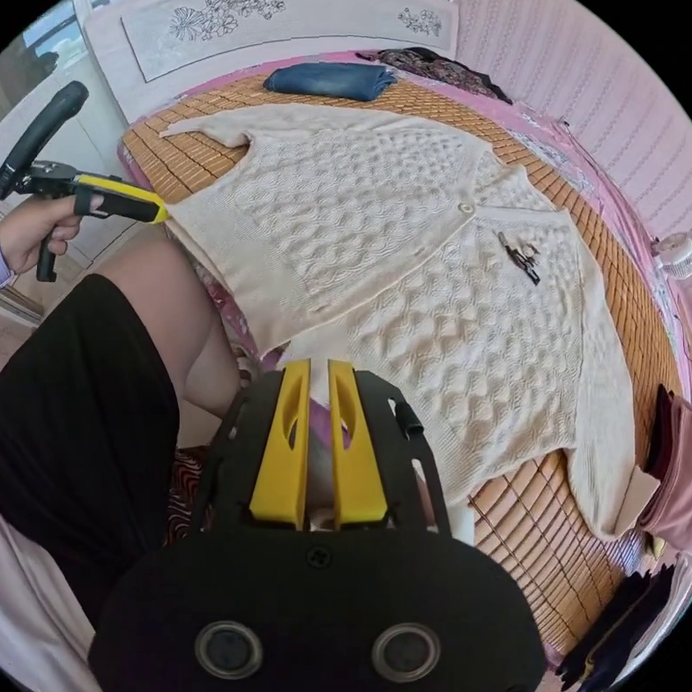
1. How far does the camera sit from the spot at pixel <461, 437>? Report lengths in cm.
19.3
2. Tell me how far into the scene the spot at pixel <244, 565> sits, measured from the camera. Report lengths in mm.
37
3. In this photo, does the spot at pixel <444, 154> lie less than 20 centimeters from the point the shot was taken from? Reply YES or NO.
NO
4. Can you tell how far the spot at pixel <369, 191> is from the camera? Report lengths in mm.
274
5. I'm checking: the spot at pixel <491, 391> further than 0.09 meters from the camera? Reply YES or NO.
YES
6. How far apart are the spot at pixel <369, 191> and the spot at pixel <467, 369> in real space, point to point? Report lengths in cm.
23.2
